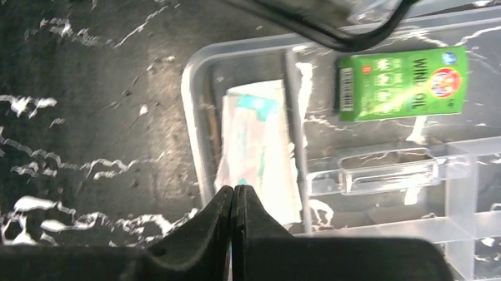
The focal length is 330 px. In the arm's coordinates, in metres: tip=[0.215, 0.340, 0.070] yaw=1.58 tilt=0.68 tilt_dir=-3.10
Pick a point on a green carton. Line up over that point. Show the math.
Green carton: pixel (416, 83)
Where the gripper would land: (236, 172)
Error right in the picture ≈ 0.090 m
Error up in the picture ≈ 0.049 m
Picture right, in the arm's axes = (cos(yaw), sin(yaw)) = (cos(1.58), sin(1.58)) = (-0.009, 1.000)
Picture up, in the arm's axes = (-sin(yaw), cos(yaw)) = (-1.000, -0.009)
Move = error right × picture right + error up × picture up = 0.090 × (-0.009, 1.000) + 0.049 × (-1.000, -0.009) = (-0.050, 0.090) m
New position = tip + move = (0.215, 0.340) + (-0.050, 0.090) = (0.165, 0.430) m
Length of the move = √((-0.050)² + 0.090²) = 0.103 m
Lined up before moving (within 0.02 m)? 0.103 ≥ 0.02, so no
